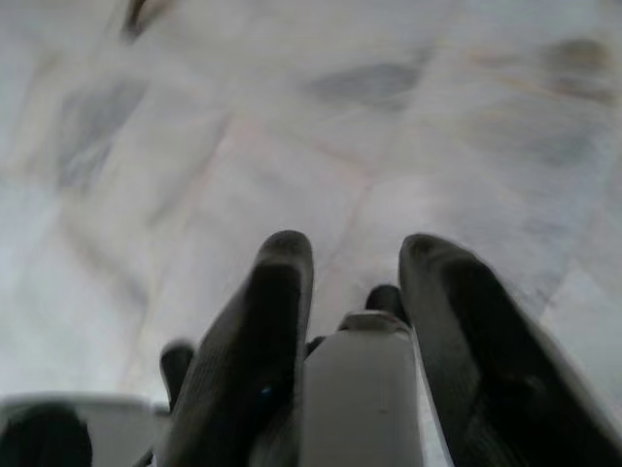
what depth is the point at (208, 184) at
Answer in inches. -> That's 27.8 inches.
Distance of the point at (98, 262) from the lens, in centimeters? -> Approximately 73.2 centimeters.
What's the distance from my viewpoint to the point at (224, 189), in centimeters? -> Estimated at 69.6 centimeters.
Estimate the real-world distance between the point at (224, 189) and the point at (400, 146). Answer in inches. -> About 12.3 inches, straight-line.
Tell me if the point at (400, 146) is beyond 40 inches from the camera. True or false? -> false
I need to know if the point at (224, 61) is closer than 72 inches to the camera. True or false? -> true
